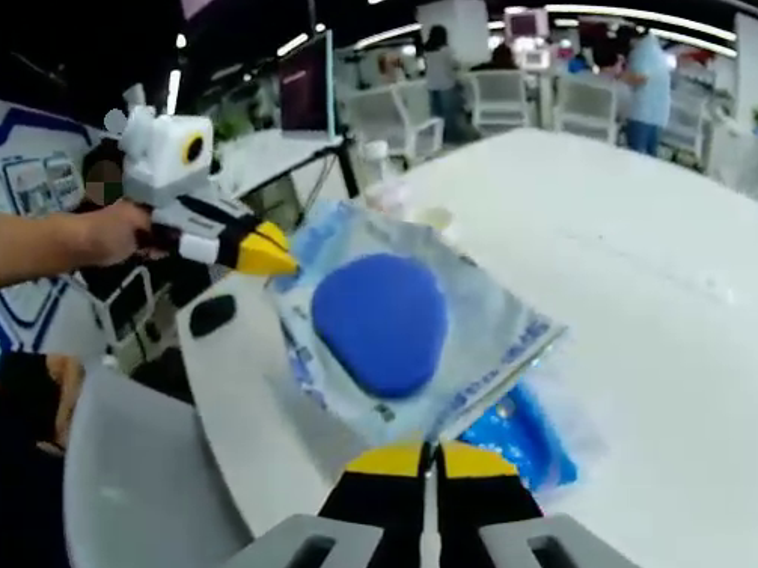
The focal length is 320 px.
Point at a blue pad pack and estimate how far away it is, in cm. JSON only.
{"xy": [379, 311], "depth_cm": 19.1}
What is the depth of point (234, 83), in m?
3.599
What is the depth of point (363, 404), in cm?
16.9
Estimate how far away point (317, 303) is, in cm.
21.4
